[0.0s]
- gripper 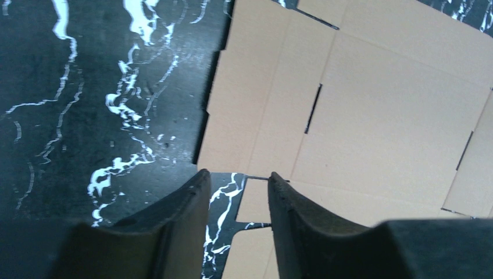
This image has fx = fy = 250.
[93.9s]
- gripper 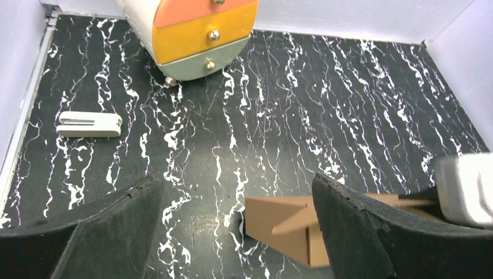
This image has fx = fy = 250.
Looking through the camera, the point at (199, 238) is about 17.0 in away.
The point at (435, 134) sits 26.4 in from the camera.
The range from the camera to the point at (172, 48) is 17.7 in.
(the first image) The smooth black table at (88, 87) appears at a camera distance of 7.9 in.
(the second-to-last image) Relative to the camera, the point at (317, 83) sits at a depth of 11.3 in.
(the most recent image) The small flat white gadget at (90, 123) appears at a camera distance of 18.0 in.
